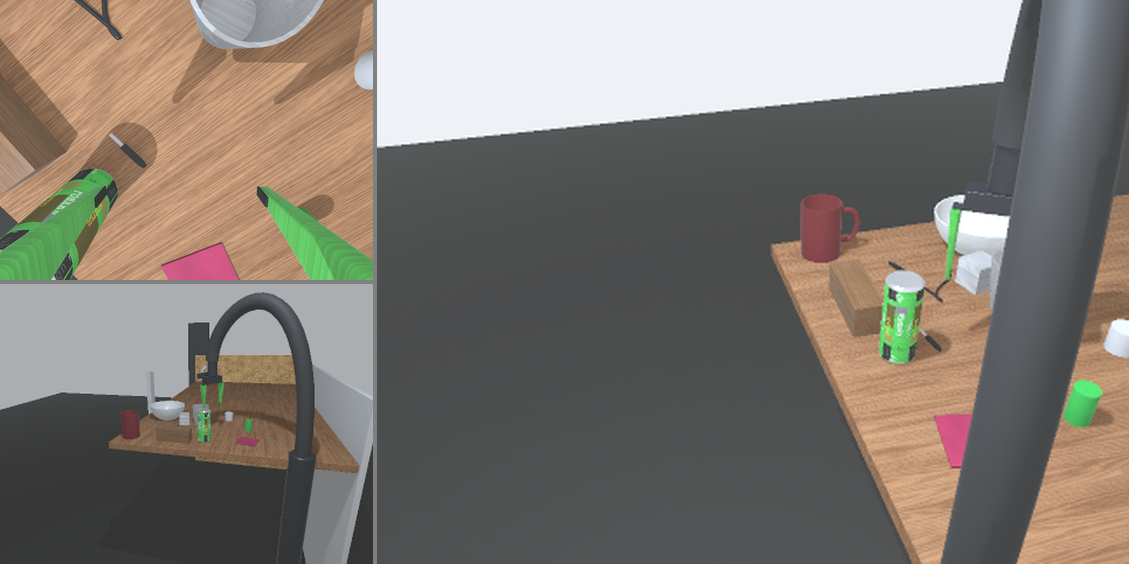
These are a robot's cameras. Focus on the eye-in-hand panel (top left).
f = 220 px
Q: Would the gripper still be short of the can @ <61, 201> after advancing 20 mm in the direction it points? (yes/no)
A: Yes.
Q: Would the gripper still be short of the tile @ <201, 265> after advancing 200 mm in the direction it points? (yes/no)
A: No.
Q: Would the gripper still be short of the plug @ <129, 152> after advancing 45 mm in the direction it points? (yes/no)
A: Yes.
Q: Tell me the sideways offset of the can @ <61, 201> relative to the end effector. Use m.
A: Estimate: 0.096 m to the left.
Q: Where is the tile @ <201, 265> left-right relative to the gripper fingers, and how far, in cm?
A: Looks like 2.4 cm to the right.
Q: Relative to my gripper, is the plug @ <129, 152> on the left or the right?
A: Should be left.
